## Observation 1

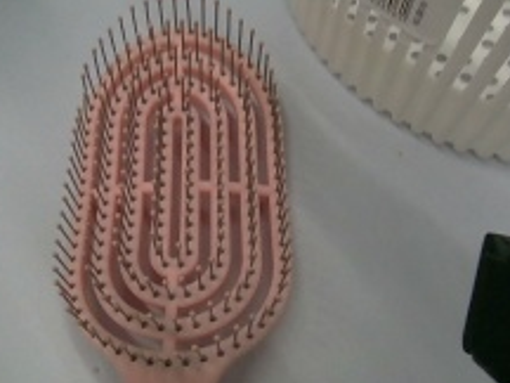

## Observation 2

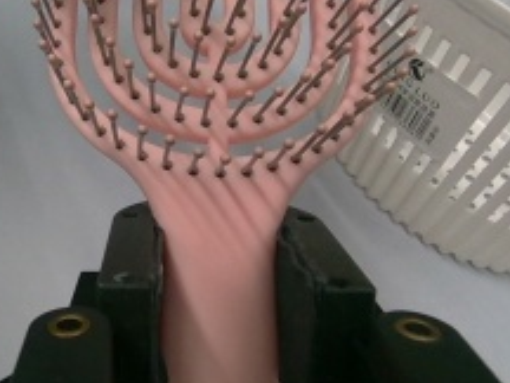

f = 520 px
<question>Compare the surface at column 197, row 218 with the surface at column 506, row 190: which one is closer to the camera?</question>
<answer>surface at column 197, row 218</answer>
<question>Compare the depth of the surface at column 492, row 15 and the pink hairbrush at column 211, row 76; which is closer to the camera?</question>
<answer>pink hairbrush at column 211, row 76</answer>
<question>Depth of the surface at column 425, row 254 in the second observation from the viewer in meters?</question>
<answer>0.232</answer>
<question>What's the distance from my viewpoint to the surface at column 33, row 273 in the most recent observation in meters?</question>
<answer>0.186</answer>
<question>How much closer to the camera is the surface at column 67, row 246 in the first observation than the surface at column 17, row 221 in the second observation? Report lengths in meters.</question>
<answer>0.031</answer>
